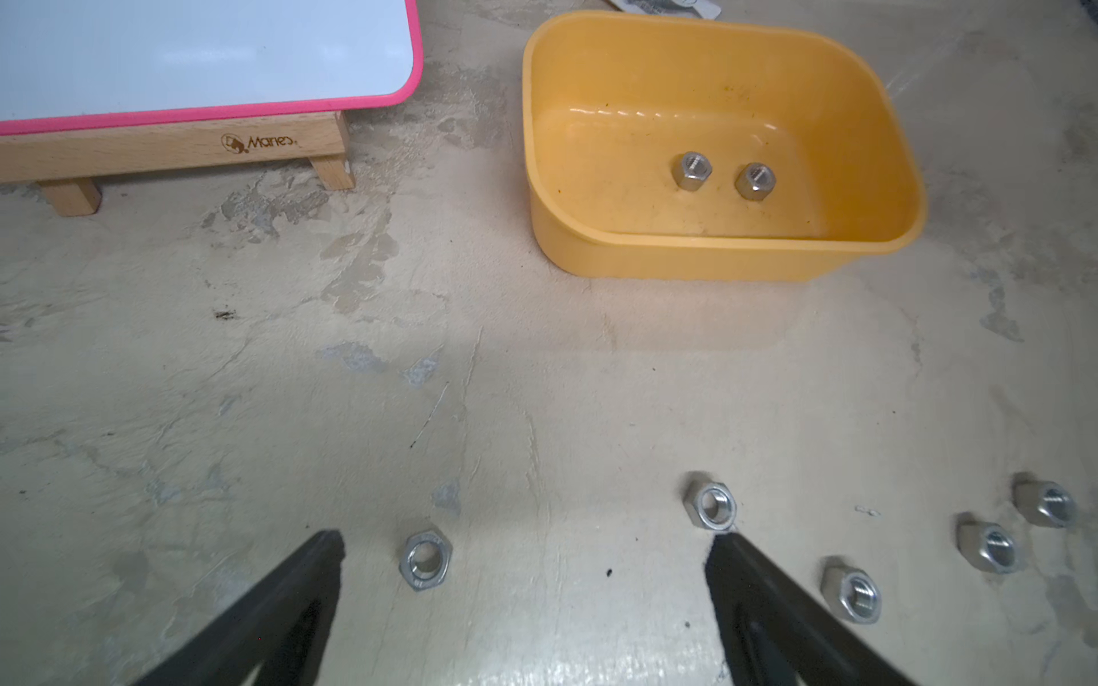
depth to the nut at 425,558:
7.9 in
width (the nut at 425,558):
1.0 in
